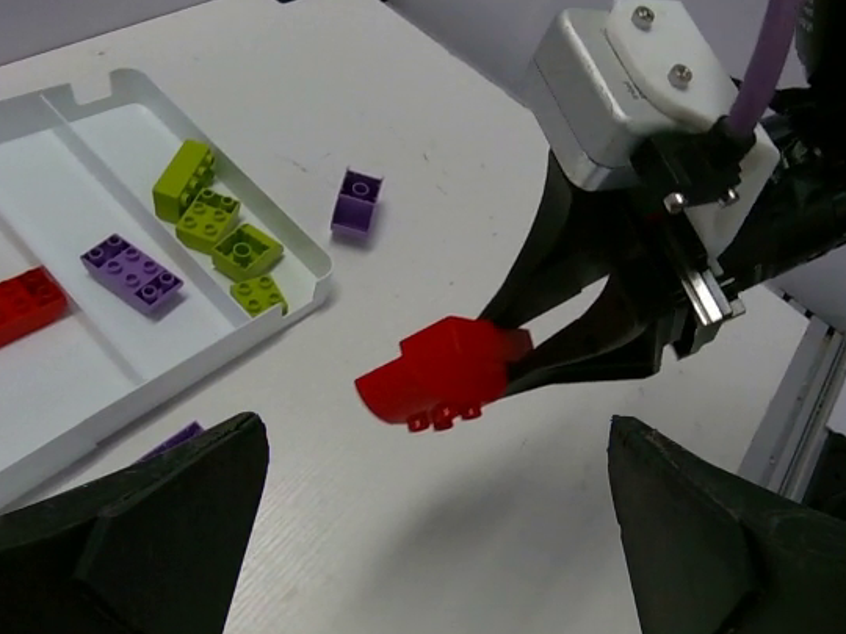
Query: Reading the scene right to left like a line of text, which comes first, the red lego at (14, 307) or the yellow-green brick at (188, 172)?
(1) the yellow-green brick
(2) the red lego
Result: 1
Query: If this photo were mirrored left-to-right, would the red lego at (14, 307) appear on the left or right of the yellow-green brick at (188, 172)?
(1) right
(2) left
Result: 1
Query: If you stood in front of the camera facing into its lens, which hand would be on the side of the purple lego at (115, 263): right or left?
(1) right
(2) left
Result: 1
